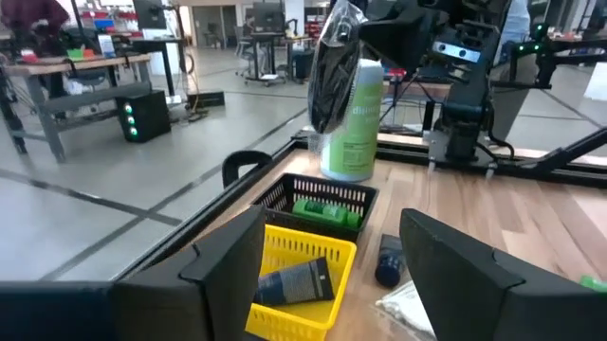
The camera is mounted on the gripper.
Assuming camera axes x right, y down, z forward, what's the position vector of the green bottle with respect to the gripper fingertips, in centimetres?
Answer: (1.4, 3.6, 33.7)
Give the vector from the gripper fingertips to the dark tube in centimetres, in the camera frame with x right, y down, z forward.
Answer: (-2.1, 9.7, 21.3)
